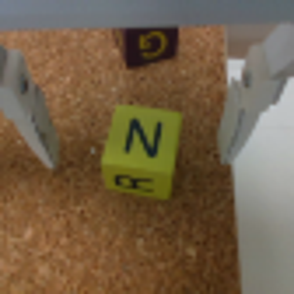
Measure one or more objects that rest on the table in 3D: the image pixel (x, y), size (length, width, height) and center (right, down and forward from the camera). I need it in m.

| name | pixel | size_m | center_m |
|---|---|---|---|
| yellow letter cube | [141, 148] | [0.035, 0.035, 0.035] | [-0.002, 0.004, 0.193] |

